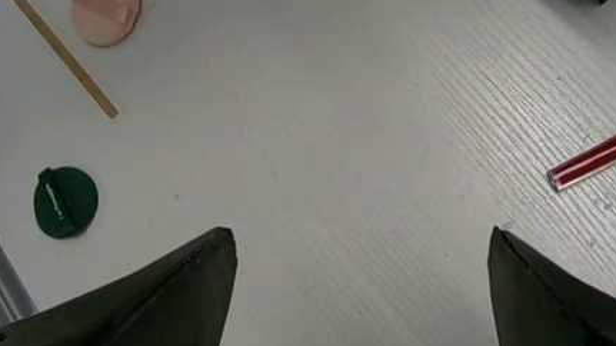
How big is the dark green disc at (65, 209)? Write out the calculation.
Real span: about 5.2 cm
Endpoints: (65, 166), (65, 238)
Span in the image = 238 - 166 = 72 px
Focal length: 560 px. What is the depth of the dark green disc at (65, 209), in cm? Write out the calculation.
Distance = focal length * real span / span in the image = 560 * 5.2 / 72 = 40.4 cm
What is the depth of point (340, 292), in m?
0.343
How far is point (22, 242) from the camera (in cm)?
40.9
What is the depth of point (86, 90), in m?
0.411
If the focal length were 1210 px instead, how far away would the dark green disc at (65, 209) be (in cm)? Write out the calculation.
Distance = focal length * real span / span in the image = 1210 * 5.2 / 72 = 87.4 cm
